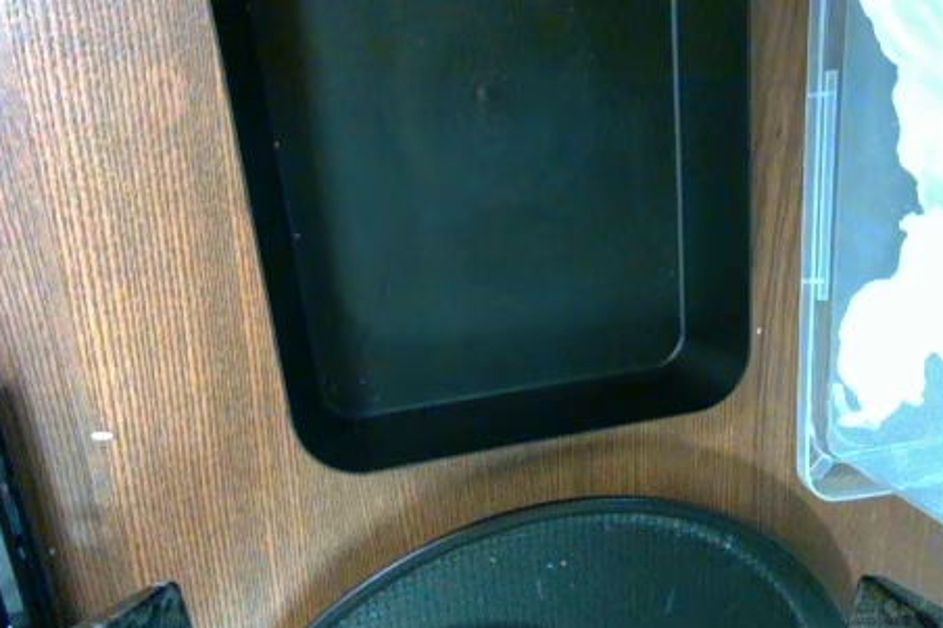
the small black tray near (497, 145) offset from the fingertips along pointing direction ... 22.2 cm
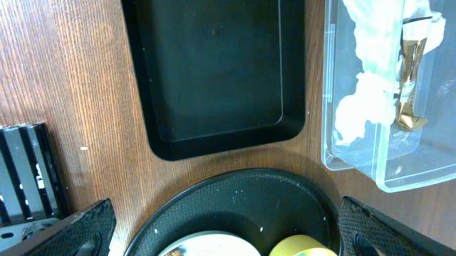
the small black tray near (217, 48) offset from the fingertips along pointing direction ... 22.3 cm
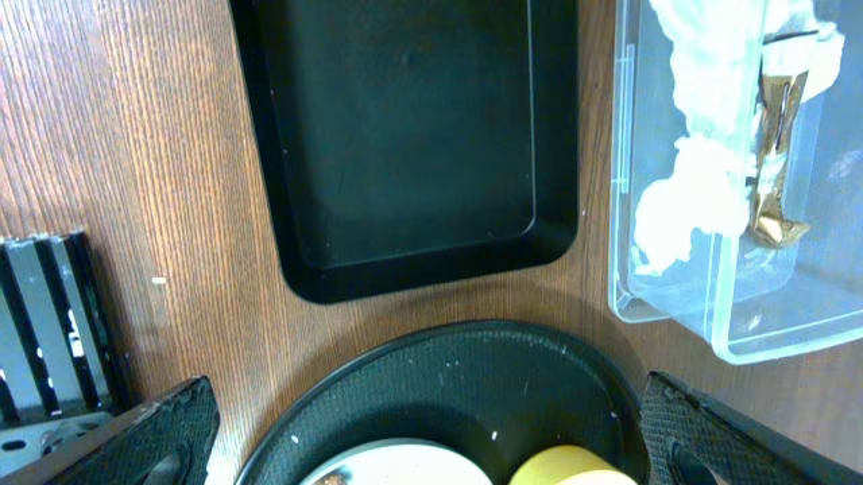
the small black tray near (414, 96) offset from the fingertips along pointing direction ... 22.2 cm
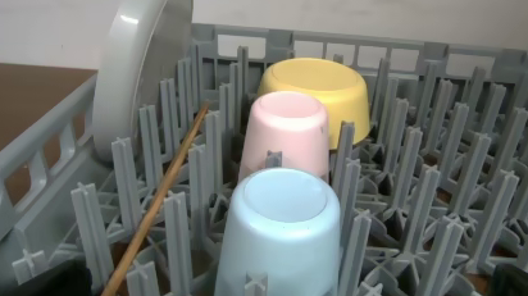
the pink cup offset from the fingertips along pointing direction ... 19.2 cm
